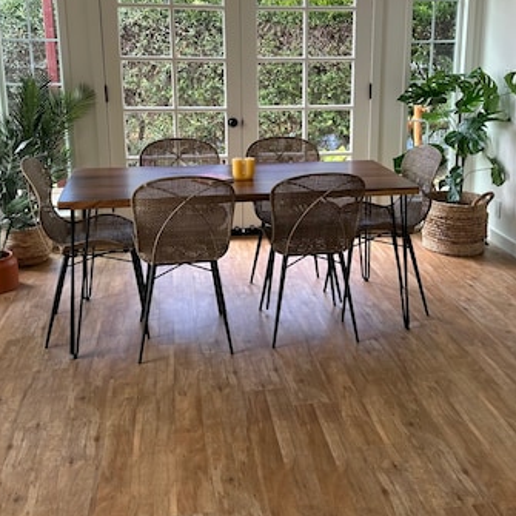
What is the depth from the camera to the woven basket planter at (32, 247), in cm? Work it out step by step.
Opposite edges: (7, 247), (52, 247)
Actual size across the line of sight ≈ 29.0 cm
Size in the image = 52 - 7 = 45 px
Focal length ≈ 660 px
Depth = focal length × actual size / size in the image = 660 × 29.0 / 45 = 425.3 cm
